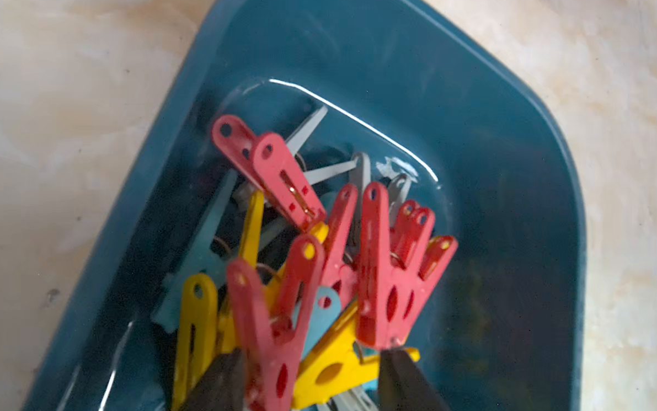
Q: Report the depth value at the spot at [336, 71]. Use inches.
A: About 6.1 in
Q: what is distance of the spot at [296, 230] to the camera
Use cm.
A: About 14.7 cm
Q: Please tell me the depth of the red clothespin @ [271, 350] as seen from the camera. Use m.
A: About 0.116 m
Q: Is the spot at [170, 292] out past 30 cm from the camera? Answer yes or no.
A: No
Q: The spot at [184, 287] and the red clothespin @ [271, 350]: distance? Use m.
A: About 0.034 m
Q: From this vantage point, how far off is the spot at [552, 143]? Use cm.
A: About 15.6 cm
